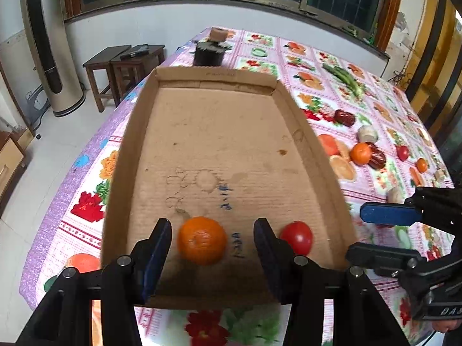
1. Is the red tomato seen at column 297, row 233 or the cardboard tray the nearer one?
The red tomato
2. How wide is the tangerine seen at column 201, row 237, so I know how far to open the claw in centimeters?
3.5 centimetres
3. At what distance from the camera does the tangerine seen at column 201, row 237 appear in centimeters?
13.2 centimetres
